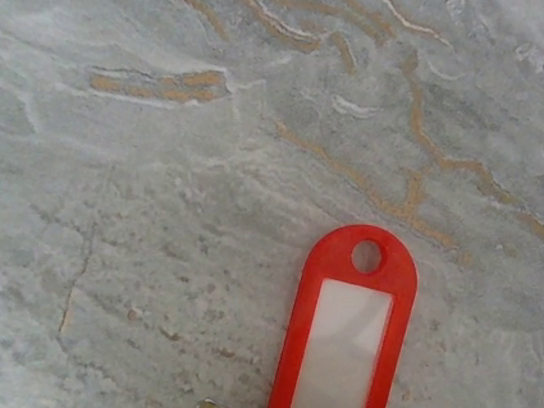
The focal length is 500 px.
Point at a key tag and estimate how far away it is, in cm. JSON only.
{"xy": [352, 306], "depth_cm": 9.9}
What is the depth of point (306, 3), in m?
0.10
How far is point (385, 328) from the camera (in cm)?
9.9
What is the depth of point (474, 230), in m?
0.10
